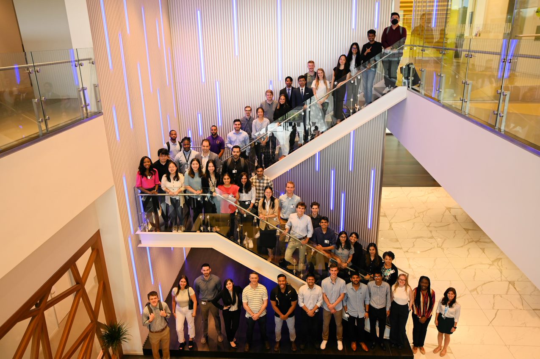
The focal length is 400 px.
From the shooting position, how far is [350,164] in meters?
11.0

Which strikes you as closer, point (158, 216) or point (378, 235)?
point (158, 216)

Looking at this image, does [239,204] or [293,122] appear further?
[293,122]

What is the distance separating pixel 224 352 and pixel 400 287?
3.53 m

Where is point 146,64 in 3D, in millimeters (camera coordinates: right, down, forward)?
(-2672, -2484, 8641)

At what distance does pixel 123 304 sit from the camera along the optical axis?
7574 millimetres

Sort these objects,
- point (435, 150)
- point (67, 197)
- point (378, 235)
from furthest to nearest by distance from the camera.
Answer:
point (378, 235) > point (435, 150) > point (67, 197)

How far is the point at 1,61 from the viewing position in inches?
164

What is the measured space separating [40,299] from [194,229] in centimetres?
284

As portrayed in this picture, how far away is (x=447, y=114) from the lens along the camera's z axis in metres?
5.88

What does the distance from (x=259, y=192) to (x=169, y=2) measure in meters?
5.77

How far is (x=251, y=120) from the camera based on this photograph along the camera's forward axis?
10.1 metres

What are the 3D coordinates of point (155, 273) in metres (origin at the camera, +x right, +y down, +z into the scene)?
(-2.48, 2.03, 8.64)

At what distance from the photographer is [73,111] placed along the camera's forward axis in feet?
18.2

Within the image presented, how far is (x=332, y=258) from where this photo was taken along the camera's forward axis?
7410mm

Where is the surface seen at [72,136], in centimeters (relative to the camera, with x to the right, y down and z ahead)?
(-267, -58, 540)

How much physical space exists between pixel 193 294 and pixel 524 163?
5737 mm

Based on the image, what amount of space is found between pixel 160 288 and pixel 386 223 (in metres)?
7.52

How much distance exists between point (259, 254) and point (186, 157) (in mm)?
2530

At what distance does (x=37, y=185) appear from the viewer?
4.63 metres

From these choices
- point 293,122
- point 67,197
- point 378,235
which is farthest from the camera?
point 378,235

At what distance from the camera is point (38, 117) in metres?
4.76

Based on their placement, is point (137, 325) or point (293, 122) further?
point (293, 122)
